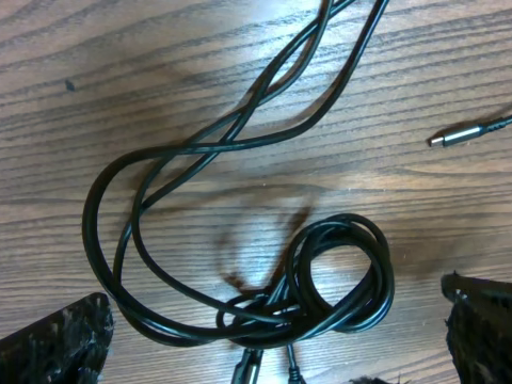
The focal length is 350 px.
the free plug seen at <456, 136> alignment move from the gripper's centerline - 10.8 cm right and 0.9 cm up
the free plug seen at <456, 136> ahead of fingertips along the gripper's pointing direction - 14.1 cm
